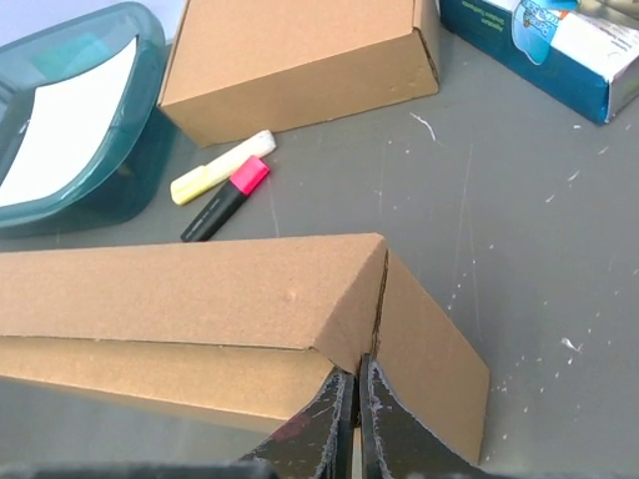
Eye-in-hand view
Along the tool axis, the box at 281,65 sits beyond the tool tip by 0.34 m.
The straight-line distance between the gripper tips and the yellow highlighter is 0.38 m.
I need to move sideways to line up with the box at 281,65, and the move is 0.07 m to the left.
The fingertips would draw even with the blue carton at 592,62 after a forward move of 0.25 m.
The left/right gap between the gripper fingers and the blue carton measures 0.15 m to the right.
